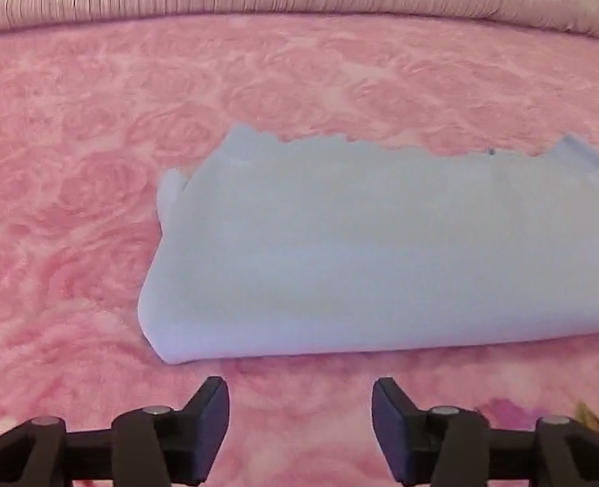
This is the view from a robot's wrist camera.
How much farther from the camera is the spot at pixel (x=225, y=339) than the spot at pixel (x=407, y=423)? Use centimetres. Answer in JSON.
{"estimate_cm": 17.4}

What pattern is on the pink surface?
It has a floral pattern that looks like roses.

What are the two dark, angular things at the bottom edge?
They look like the fingers of the gripper.

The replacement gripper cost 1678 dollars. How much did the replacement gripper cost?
The replacement gripper cost 1678 dollars.

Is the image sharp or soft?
The image is somewhat soft, with fine detail smeared.

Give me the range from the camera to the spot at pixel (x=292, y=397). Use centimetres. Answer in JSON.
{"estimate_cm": 26.7}

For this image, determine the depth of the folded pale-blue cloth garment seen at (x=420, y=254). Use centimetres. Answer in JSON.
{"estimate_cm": 34.3}

